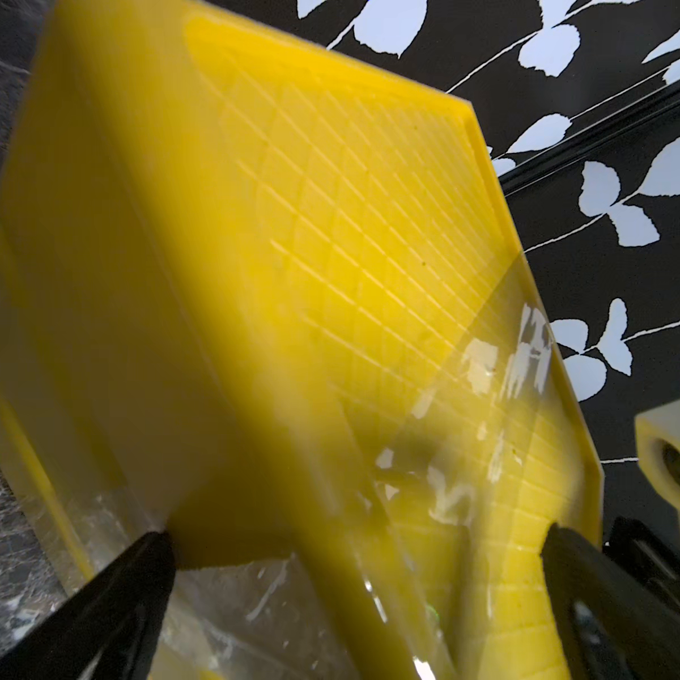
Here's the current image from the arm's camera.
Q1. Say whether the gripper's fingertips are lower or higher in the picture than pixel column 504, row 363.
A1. lower

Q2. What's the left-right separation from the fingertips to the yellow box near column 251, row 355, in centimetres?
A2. left: 1.7

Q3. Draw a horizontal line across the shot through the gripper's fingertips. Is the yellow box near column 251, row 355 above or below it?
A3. above

